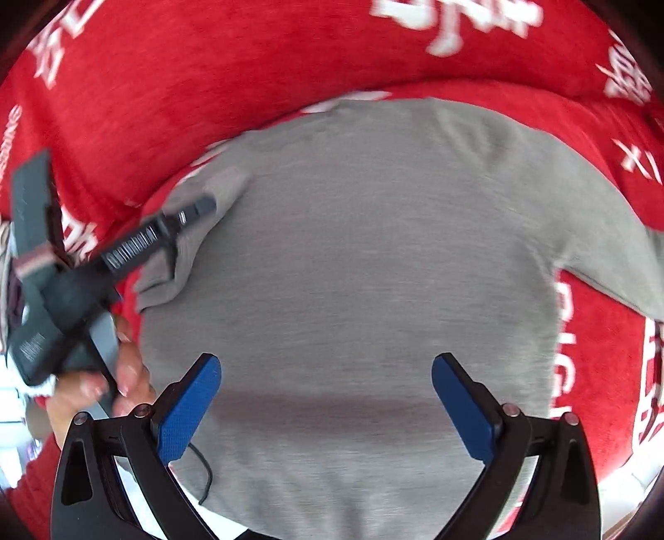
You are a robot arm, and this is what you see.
quick q: the point at <497, 225> under 30 cm from the cam? -> yep
quick q: the point at <293, 391> under 8 cm from the cam? -> nope
quick q: the point at <352, 136> under 40 cm from the cam? -> yep
quick q: the point at <208, 423> under 30 cm from the cam? -> yep
